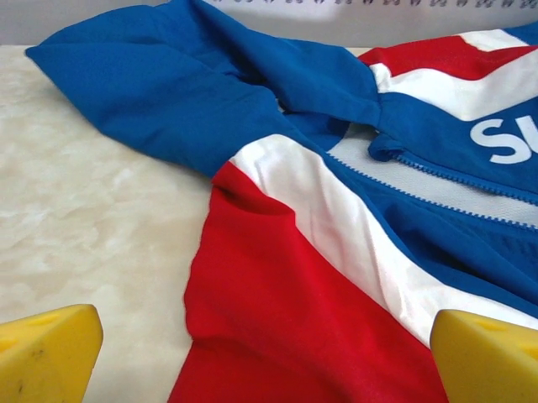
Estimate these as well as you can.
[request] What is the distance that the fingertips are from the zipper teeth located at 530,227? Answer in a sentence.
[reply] From the fingertips, the distance to the zipper teeth located at 530,227 comes to 17.3 cm.
